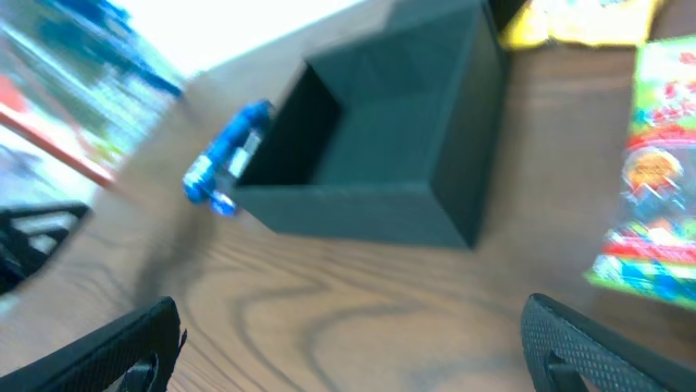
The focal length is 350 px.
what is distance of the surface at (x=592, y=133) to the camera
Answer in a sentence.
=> Measured from the camera, the surface at (x=592, y=133) is 10 inches away.
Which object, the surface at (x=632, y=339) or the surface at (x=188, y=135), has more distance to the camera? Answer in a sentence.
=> Of the surface at (x=632, y=339) and the surface at (x=188, y=135), the more distant from the viewpoint is the surface at (x=188, y=135).
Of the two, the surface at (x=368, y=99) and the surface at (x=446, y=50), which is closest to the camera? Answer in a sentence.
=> Between the surface at (x=368, y=99) and the surface at (x=446, y=50), the lens is nearest to the surface at (x=446, y=50).
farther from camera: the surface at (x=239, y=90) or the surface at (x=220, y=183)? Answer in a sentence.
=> For the surface at (x=239, y=90) versus the surface at (x=220, y=183), the deeper object is the surface at (x=239, y=90).
